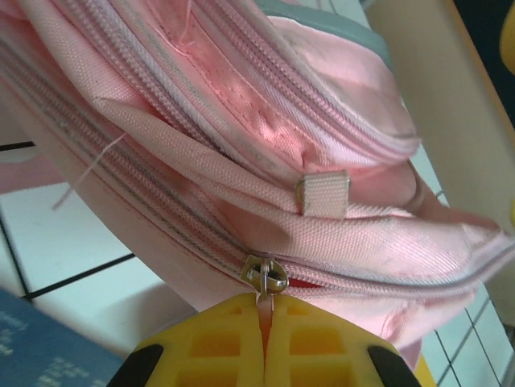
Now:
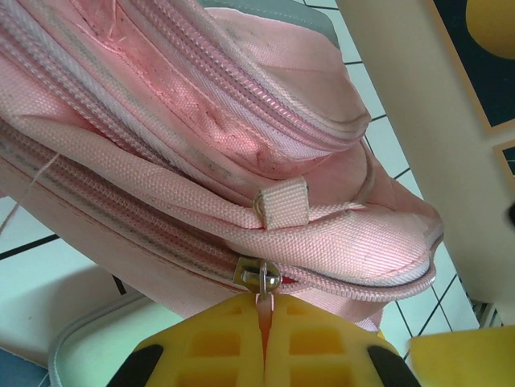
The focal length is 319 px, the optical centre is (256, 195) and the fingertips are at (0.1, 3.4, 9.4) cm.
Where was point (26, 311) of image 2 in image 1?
[120, 317]
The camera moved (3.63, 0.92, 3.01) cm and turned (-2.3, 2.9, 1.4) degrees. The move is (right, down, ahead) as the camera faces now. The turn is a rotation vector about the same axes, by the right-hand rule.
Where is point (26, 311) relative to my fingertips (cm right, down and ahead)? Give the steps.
Same point in image 1: (120, 317)
Lens distortion: small
Without the rotation = (120, 317) rotated by (2.3, -2.9, -1.4) degrees = (106, 309)
Disparity in x = 106 − 26 = 80 px
Pixels from centre = 106 − 256 = -150 px
Depth = (focal length × move right − pixels from centre × move ahead) / disparity = (319 × 3.63 − (-150) × 3.01) / 80 = (1157.97 − (-451.5)) / 80 = 1609.47 / 80 = 20.1 cm
Right of the camera ≈ -14.7 cm
Down from the camera ≈ 7.4 cm
From the fingertips = (right, down, depth) − fingertips = (-14.7, 7.4, 20.1) − (0.1, 3.4, 9.4) = (-14.8, 4.0, 10.7) cm
Between the fingers? no
